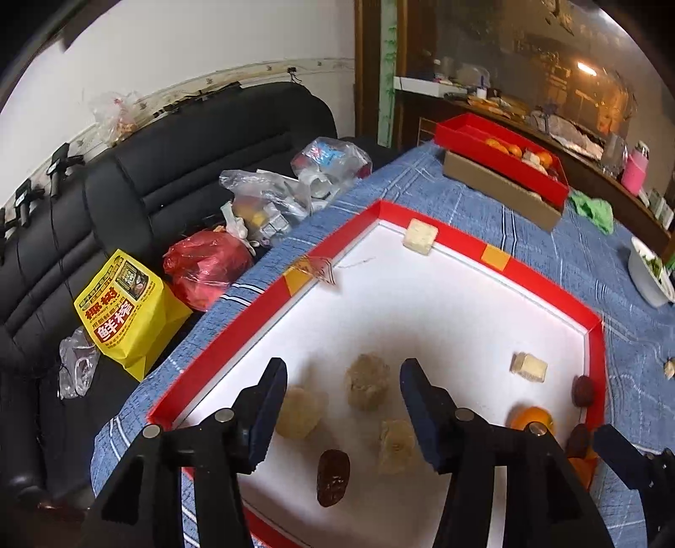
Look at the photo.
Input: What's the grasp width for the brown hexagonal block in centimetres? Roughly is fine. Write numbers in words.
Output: two centimetres
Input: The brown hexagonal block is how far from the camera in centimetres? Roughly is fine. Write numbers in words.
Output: thirteen centimetres
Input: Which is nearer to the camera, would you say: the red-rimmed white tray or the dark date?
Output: the dark date
